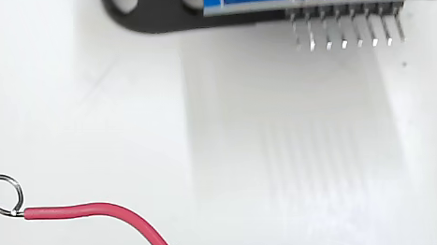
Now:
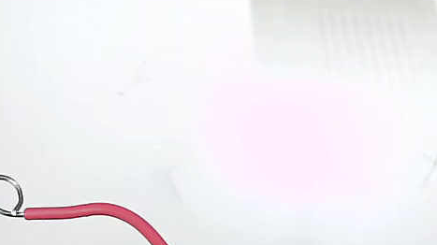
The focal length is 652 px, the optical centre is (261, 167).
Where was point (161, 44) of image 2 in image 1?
[91, 179]
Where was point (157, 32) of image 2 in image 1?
[86, 164]
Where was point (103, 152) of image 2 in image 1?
out of view
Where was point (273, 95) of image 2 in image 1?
[216, 231]
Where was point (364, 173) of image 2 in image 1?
out of view
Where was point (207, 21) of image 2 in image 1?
[138, 145]
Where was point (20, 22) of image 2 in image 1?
out of view
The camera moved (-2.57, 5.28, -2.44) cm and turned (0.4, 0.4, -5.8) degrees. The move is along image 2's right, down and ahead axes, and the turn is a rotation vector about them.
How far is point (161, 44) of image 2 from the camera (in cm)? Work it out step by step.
Match in image 1: (91, 179)
Lens distortion: too large to triangulate
Estimated depth ≈ 27.3 cm
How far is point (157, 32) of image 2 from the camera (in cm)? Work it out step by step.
Match in image 1: (86, 164)
Lens distortion: too large to triangulate
Estimated depth ≈ 27.5 cm
